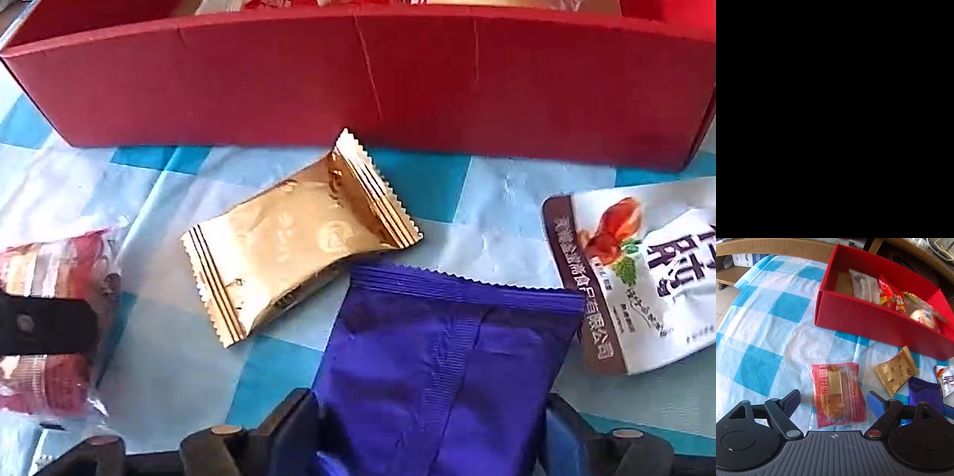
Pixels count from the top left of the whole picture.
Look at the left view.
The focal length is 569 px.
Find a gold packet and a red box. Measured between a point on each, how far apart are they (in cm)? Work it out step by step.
Gold packet: pixel (296, 245), depth ≈ 19.3 cm
Red box: pixel (364, 79), depth ≈ 18.3 cm
Gap in the image plane ≈ 6.1 cm
Depth gap = 19.3 − 18.3 = 1.0 cm
Distance = √(gap in the image plane² + depth gap²) = √(6.1² + 1.0²) = 6.2 cm
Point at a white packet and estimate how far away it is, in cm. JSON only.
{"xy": [678, 268], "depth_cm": 17.0}
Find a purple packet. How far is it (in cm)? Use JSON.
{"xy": [441, 382], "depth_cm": 13.7}
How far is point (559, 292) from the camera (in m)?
0.145
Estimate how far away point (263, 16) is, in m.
0.162
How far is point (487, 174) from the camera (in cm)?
20.9
